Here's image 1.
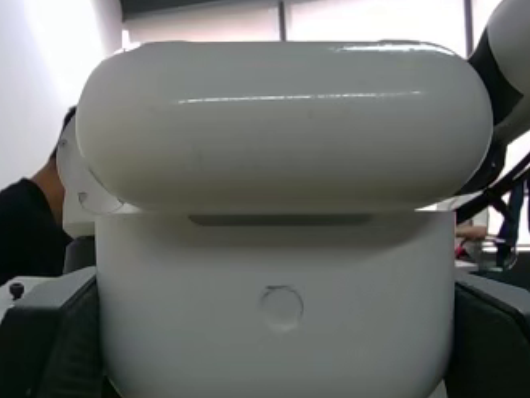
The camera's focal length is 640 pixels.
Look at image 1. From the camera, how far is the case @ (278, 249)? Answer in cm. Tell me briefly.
Roughly 8.6 centimetres.
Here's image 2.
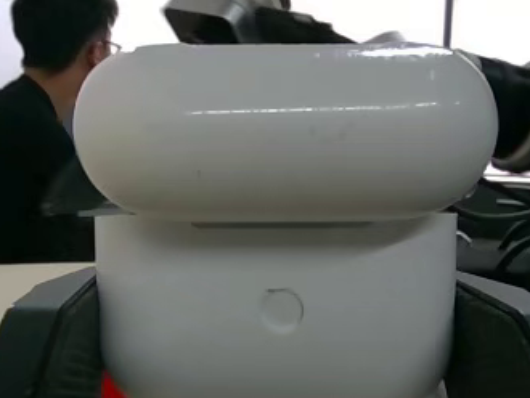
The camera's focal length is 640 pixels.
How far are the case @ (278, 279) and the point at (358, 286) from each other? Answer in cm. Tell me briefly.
Looks like 1.1 centimetres.
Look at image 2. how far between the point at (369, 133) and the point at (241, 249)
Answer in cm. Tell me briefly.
approx 2.3 centimetres
